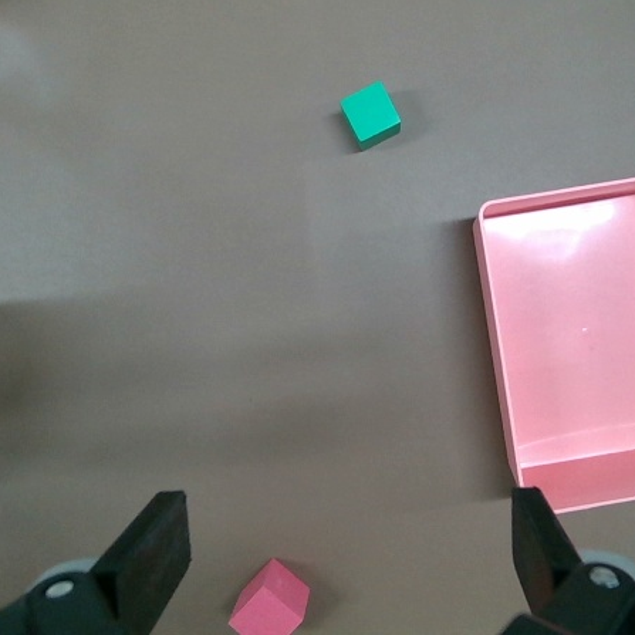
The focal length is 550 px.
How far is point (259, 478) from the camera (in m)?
0.652
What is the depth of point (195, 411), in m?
0.646
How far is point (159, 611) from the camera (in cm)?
12.8
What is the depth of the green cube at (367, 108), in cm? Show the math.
Physical size ≈ 5.6 cm
Opposite edges: (359, 92), (383, 140)
Size in pixels = √((383 − 359)² + (140 − 92)²) = 54 px
Distance from the camera = focal length × physical size ÷ size in pixels = 550 × 5.6 ÷ 54 = 57.0 cm
